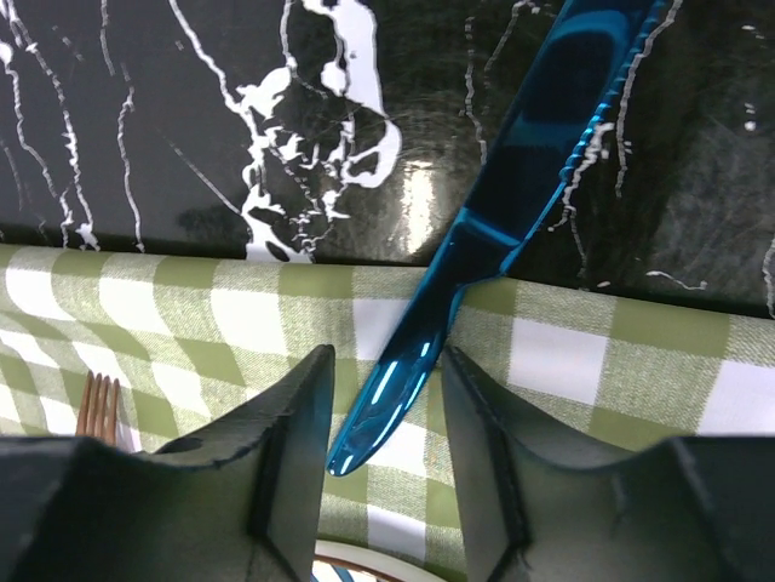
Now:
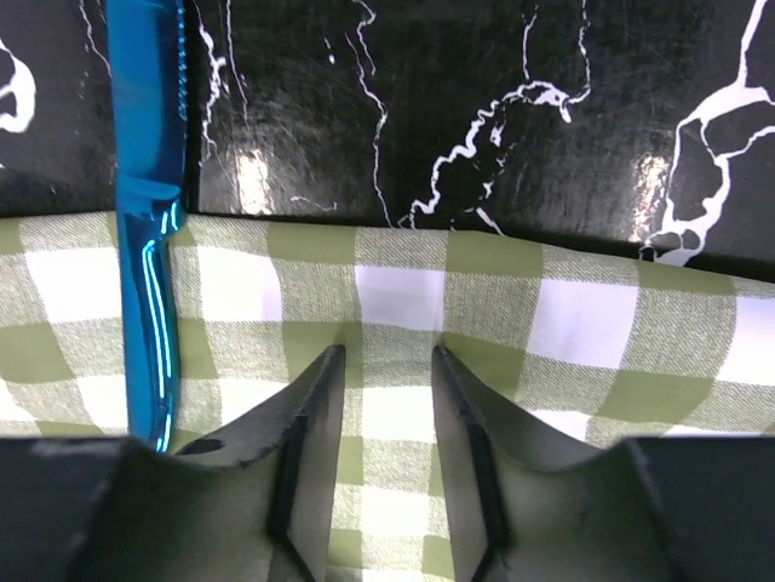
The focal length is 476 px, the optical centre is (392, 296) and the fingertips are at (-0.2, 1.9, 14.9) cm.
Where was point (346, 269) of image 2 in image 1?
[709, 363]
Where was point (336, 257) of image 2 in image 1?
[696, 347]
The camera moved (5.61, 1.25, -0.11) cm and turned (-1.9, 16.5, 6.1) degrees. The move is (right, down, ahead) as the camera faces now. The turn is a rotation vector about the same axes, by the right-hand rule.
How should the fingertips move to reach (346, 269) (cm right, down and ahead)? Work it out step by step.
In image 1: (709, 363)
Lens distortion: small
Corrected for the turn = (709, 363) rotated by (1.9, -16.5, -6.1) degrees = (542, 316)
Parallax in x = 542 - 346 = 196 px
Pixels from centre = 542 - 392 = 150 px
Depth = (focal length * move right - pixels from centre * move ahead) / parallax = (476 * 5.61 - 150 * (-0.11)) / 196 = (2670.36 - (-16.5)) / 196 = 2686.86 / 196 = 13.7 cm
Right of the camera = (x - centre x) * depth / focal length = (346 - 392) * 13.7 / 476 = -1.3 cm
Down from the camera = (y - centre y) * depth / focal length = (269 - 296) * 13.7 / 476 = -0.8 cm
Offset = (right, down, depth) - fingertips = (-1.3, -0.8, 13.7) - (-0.2, 1.9, 14.9) = (-1.1, -2.7, -1.2) cm
If I closed now, would that point be between the fingertips? no
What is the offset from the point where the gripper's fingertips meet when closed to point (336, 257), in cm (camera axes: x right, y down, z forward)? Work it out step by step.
In image 1: (696, 347)
Lens distortion: small
Corrected for the turn = (696, 347) rotated by (1.9, -16.5, -6.1) degrees = (531, 304)
Parallax in x = 531 - 336 = 195 px
Pixels from centre = 531 - 392 = 139 px
Depth = (focal length * move right - pixels from centre * move ahead) / parallax = (476 * 5.61 - 139 * (-0.11)) / 195 = (2670.36 - (-15.29)) / 195 = 2685.65 / 195 = 13.8 cm
Right of the camera = (x - centre x) * depth / focal length = (336 - 392) * 13.8 / 476 = -1.6 cm
Down from the camera = (y - centre y) * depth / focal length = (257 - 296) * 13.8 / 476 = -1.1 cm
Offset = (right, down, depth) - fingertips = (-1.6, -1.1, 13.8) - (-0.2, 1.9, 14.9) = (-1.4, -3.0, -1.1) cm
If I closed now, would that point be between the fingertips? no
